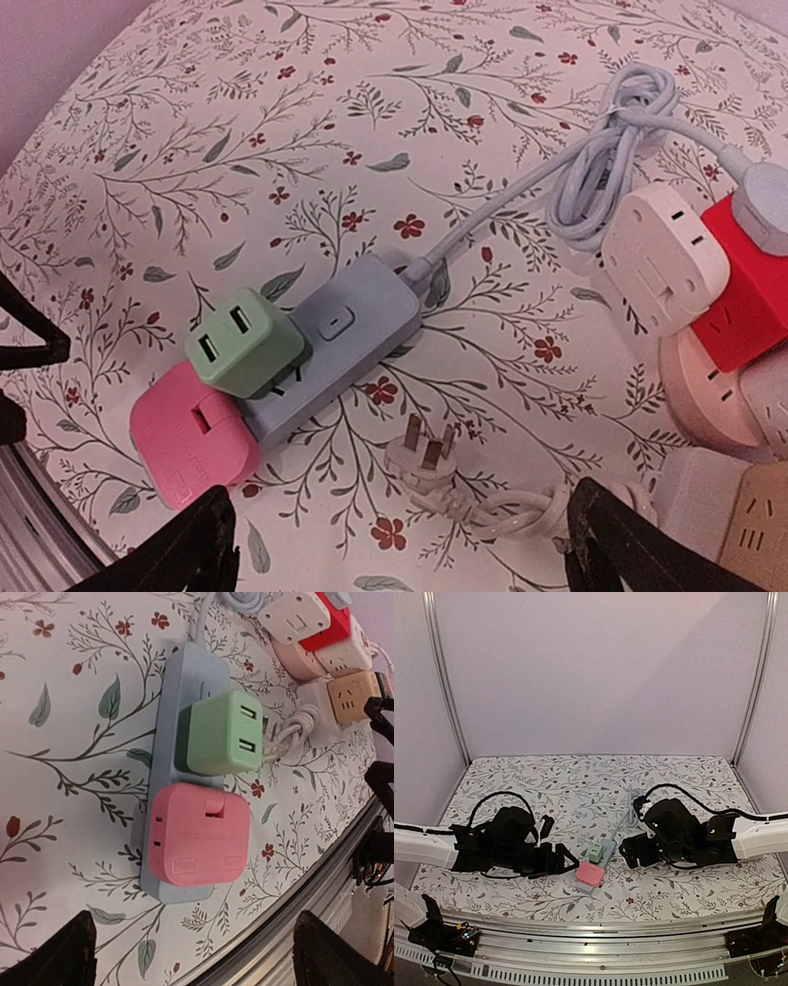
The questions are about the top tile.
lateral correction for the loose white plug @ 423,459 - right
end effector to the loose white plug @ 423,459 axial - 6 cm
